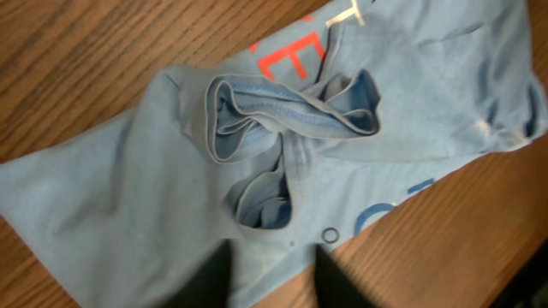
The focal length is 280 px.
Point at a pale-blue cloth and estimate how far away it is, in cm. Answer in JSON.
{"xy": [248, 158], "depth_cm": 20.2}
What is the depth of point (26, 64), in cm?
17.8
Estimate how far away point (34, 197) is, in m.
0.183
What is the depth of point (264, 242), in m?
0.235
